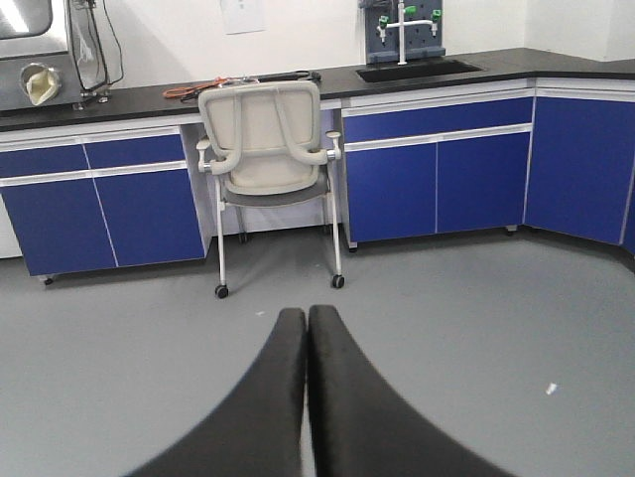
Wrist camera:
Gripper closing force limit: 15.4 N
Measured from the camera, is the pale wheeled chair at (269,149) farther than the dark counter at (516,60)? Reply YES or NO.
NO
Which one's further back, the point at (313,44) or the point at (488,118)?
The point at (313,44)
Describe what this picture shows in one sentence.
A pale chair on castors stands at a long black worktop with blue cupboards beneath it, in a room with a plain grey floor.
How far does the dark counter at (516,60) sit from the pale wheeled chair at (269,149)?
Approximately 1.22 meters
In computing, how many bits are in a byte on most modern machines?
Eight bits
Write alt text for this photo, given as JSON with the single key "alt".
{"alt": "Lab-style room with blue cabinets, a black worktop and a pale chair on castors"}
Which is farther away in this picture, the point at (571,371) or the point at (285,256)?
The point at (285,256)
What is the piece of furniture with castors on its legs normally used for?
It is normally used for sitting on.
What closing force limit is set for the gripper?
15.4 N
